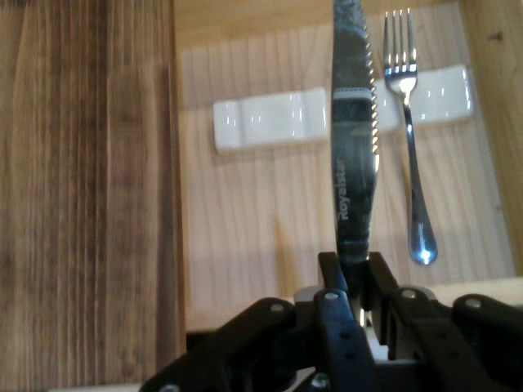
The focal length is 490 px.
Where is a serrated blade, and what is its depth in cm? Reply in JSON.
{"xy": [355, 132], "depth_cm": 16.3}
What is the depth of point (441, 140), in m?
0.430
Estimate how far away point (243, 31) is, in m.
0.481
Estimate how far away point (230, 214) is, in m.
0.450
